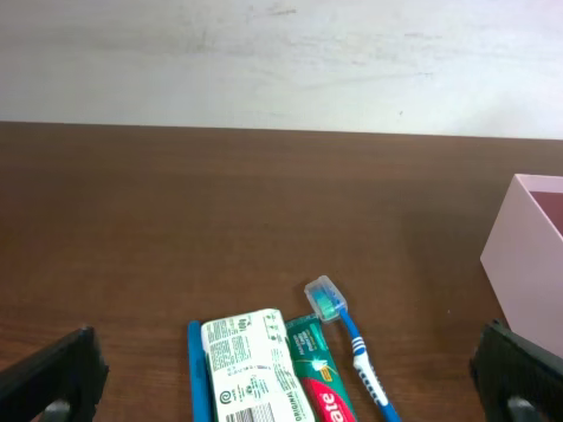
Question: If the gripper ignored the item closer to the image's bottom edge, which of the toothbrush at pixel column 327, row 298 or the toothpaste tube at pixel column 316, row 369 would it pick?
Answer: The toothbrush

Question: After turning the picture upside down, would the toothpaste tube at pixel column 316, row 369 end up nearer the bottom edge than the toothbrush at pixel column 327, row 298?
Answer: No

